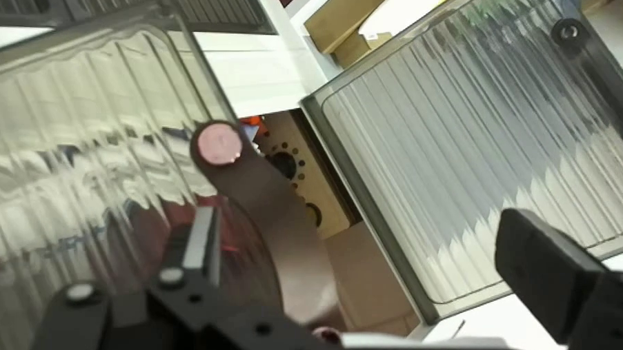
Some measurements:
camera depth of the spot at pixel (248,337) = 0.089 m
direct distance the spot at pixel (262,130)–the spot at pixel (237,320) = 0.348 m
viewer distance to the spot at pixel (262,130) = 0.434 m
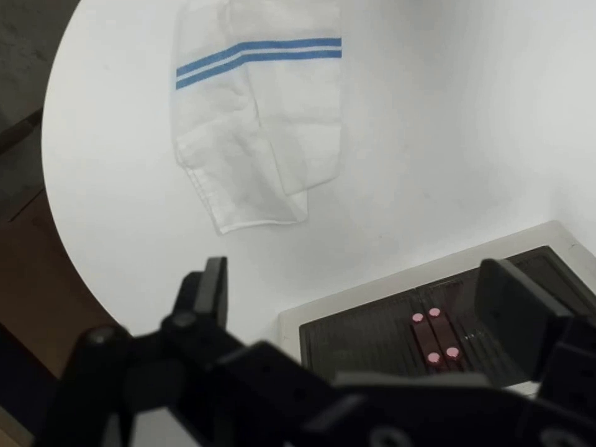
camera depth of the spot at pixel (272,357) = 0.095 m
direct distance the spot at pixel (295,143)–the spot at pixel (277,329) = 0.362 m
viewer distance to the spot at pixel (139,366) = 0.106 m
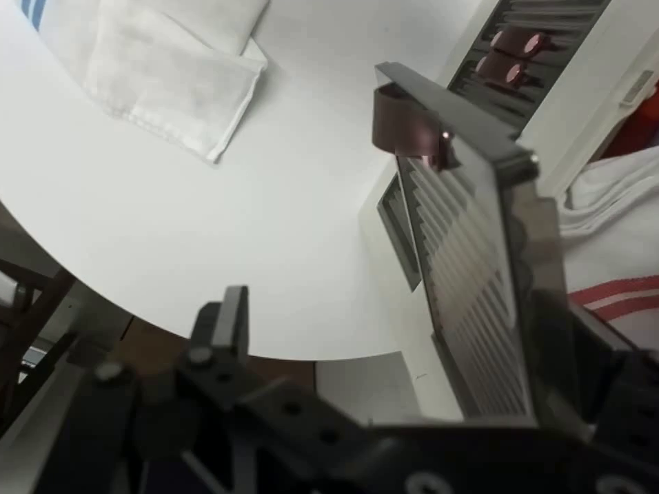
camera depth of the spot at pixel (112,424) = 0.091 m
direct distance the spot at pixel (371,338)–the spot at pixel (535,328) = 0.618 m
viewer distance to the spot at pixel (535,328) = 0.158 m
